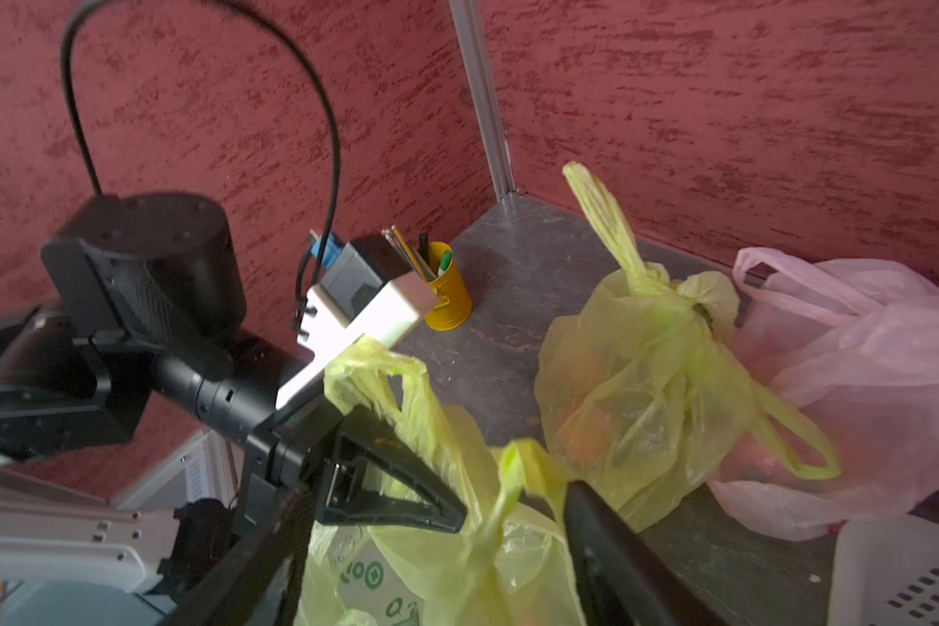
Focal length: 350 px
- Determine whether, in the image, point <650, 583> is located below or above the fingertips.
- Below
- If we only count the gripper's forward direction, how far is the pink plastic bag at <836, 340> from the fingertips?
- 17.7cm
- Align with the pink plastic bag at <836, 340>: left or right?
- Right
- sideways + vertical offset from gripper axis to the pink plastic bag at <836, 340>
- Right: 31.8cm, then down: 5.9cm
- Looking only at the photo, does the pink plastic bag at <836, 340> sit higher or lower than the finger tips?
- Higher
